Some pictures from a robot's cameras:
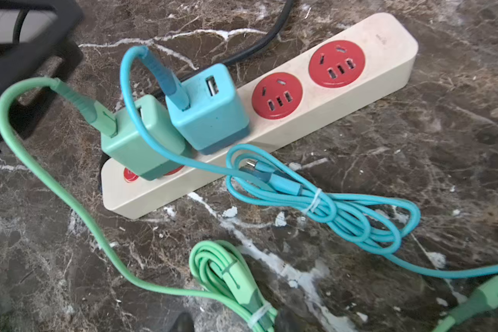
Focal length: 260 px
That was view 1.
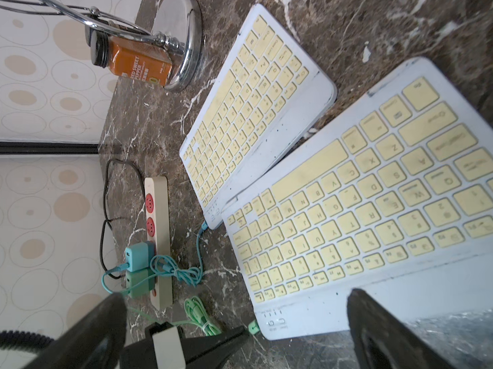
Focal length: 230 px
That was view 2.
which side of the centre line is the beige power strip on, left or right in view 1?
right
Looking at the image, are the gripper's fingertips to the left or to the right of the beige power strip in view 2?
right
